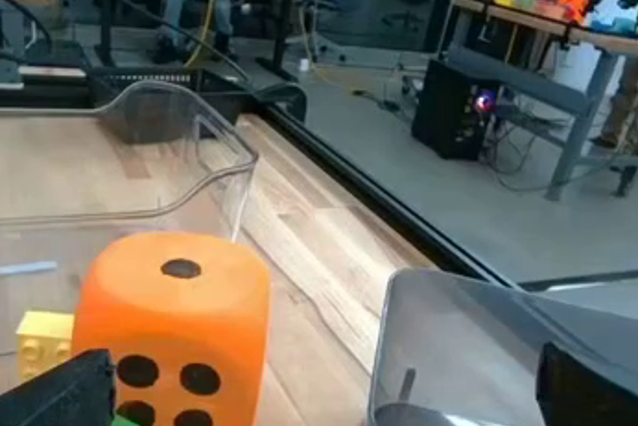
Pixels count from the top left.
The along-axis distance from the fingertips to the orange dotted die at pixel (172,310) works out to 12.4 centimeters.
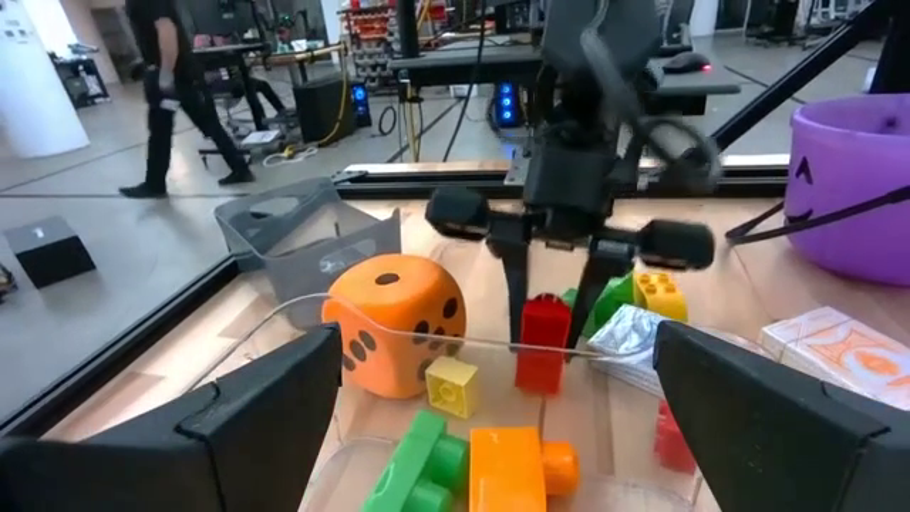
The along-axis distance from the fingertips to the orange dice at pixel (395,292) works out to 19.5 centimeters.
